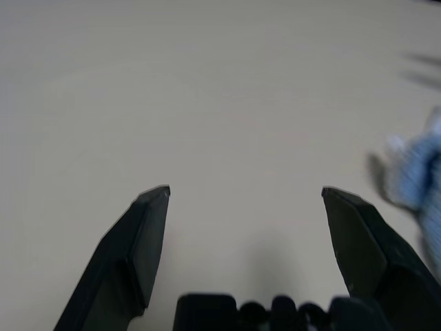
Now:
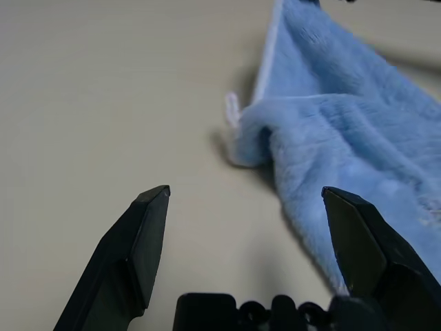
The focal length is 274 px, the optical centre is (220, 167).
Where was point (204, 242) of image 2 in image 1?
[323, 244]
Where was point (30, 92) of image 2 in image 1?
[192, 76]
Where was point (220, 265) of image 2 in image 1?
[336, 270]
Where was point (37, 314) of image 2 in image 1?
[180, 249]
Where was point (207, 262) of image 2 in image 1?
[324, 263]
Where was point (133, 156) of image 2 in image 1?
[269, 149]
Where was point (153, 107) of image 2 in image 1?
[292, 112]
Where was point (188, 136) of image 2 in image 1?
[321, 146]
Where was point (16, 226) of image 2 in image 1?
[171, 178]
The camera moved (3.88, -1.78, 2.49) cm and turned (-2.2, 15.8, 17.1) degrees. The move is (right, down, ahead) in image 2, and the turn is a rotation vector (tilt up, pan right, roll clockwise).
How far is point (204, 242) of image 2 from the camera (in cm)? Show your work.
In image 1: (323, 244)
Lens distortion: small
Without the rotation = (323, 244) rotated by (2.2, -15.8, -17.1) degrees = (258, 208)
Disparity in x = 258 - 204 = 54 px
Pixels from centre = 258 - 220 = 38 px
Depth = (focal length * move right - pixels from centre * move ahead) / disparity = (274 * 3.88 - 38 * 2.49) / 54 = (1063.12 - 94.62) / 54 = 968.5 / 54 = 17.9 cm
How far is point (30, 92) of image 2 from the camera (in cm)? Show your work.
In image 1: (192, 76)
Lens distortion: small
Without the rotation = (192, 76) rotated by (2.2, -15.8, -17.1) degrees = (81, 81)
Disparity in x = 81 - 30 = 51 px
Pixels from centre = 81 - 220 = -139 px
Depth = (focal length * move right - pixels from centre * move ahead) / disparity = (274 * 3.88 - (-139) * 2.49) / 51 = (1063.12 - (-346.11)) / 51 = 1409.23 / 51 = 27.6 cm
